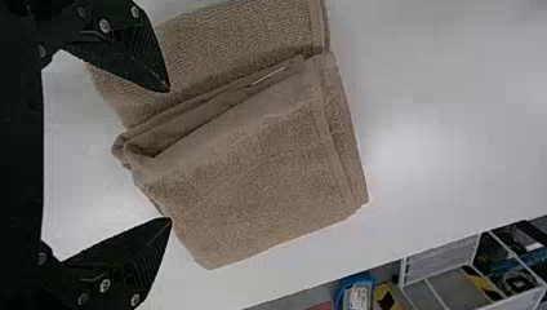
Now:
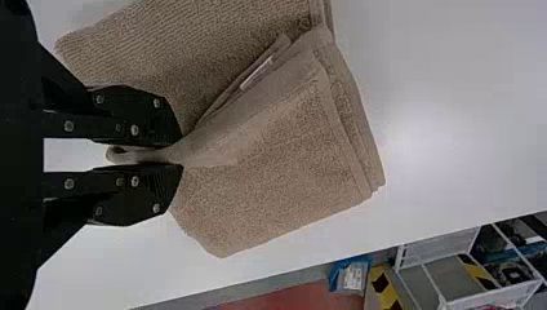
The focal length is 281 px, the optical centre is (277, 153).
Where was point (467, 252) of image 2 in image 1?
[470, 263]
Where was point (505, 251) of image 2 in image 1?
[506, 260]
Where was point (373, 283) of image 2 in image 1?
[379, 302]
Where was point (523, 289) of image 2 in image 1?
[529, 297]
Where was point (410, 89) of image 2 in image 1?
[394, 116]
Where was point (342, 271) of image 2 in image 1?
[347, 292]
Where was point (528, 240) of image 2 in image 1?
[528, 248]
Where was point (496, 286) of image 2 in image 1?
[501, 296]
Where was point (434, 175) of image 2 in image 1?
[423, 190]
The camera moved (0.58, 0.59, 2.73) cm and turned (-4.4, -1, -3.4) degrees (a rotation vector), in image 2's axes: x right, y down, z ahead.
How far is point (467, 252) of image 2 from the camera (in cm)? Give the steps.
Match in image 1: (470, 263)
Lens distortion: small
Corrected for the turn = (470, 263) rotated by (4.4, 1, 3.4) degrees = (466, 251)
Parallax in x = 466 - 467 = -1 px, too small to triangulate
Estimated depth ≈ 196.5 cm
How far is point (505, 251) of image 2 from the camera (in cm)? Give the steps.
Match in image 1: (506, 260)
Lens distortion: small
Corrected for the turn = (506, 260) rotated by (4.4, 1, 3.4) degrees = (502, 250)
Parallax in x = 502 - 505 = -3 px, too small to triangulate
Estimated depth ≈ 198.0 cm
